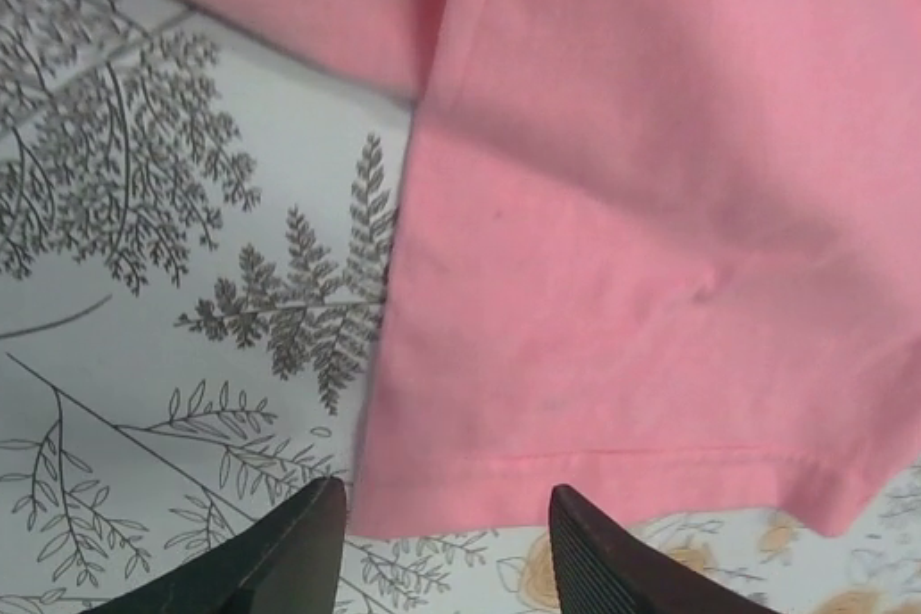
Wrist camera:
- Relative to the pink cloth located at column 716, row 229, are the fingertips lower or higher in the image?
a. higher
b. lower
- b.
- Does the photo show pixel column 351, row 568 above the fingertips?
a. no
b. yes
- a.
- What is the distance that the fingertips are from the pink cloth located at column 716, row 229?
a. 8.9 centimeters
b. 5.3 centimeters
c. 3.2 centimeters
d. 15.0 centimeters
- a.
